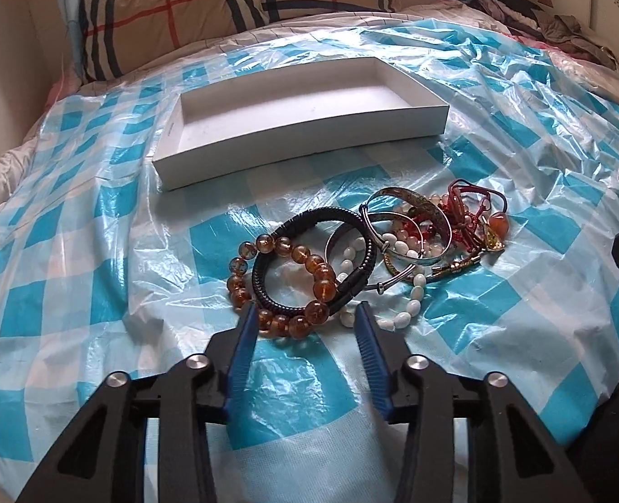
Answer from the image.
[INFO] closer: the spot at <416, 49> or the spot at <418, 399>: the spot at <418, 399>
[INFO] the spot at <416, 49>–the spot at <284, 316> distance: 61 centimeters
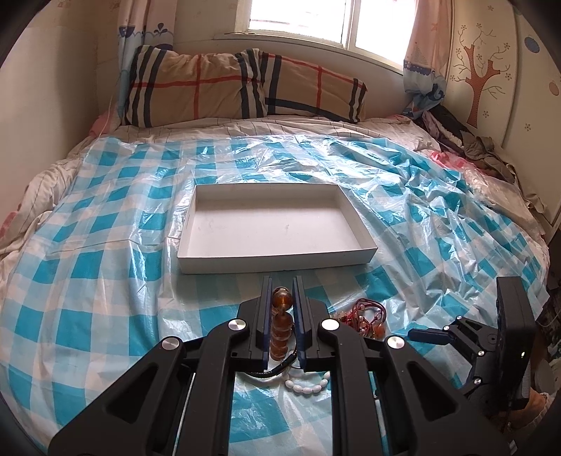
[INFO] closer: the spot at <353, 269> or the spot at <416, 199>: the spot at <353, 269>
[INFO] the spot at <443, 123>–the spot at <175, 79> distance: 151 centimeters
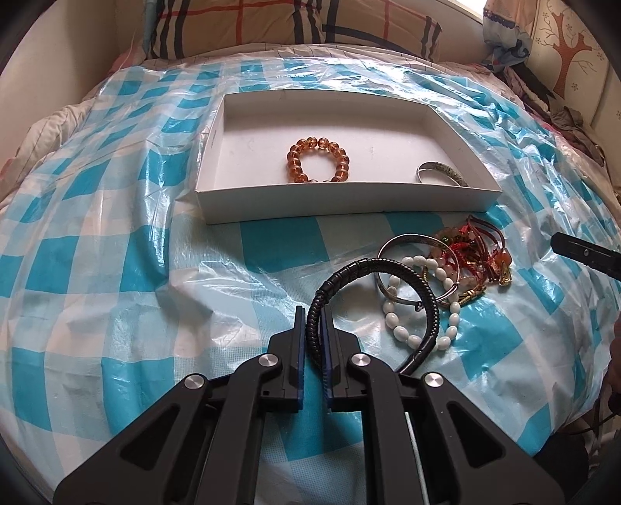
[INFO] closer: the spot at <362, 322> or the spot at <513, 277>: the spot at <362, 322>
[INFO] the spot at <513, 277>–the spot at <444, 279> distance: 9 centimeters
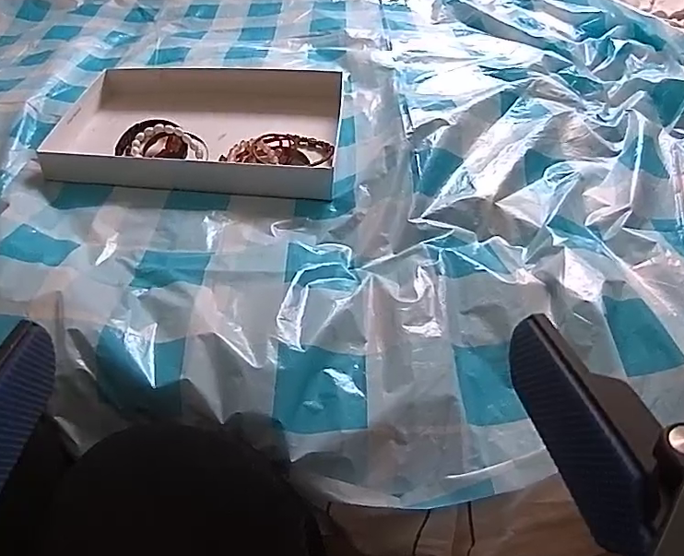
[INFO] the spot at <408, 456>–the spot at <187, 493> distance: 12 centimeters
